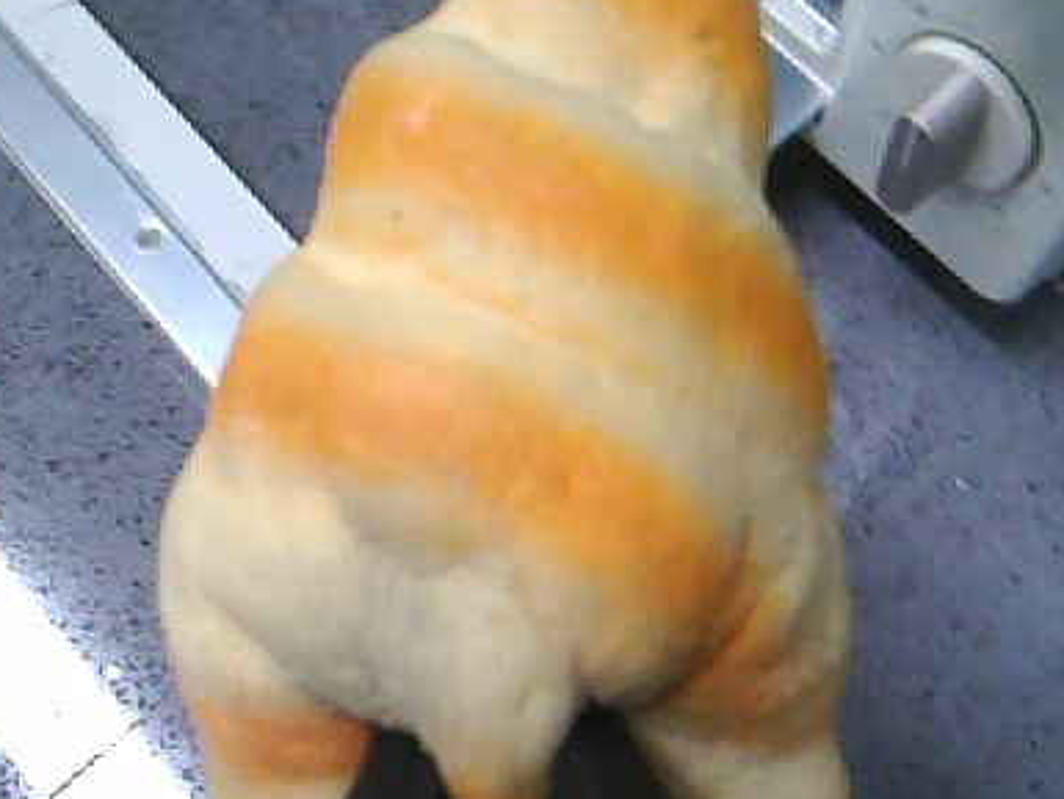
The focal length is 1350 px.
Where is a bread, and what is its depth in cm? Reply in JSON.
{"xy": [501, 487], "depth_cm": 10.9}
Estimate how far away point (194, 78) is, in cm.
38.5
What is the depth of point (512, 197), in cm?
11.7
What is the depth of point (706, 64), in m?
0.131
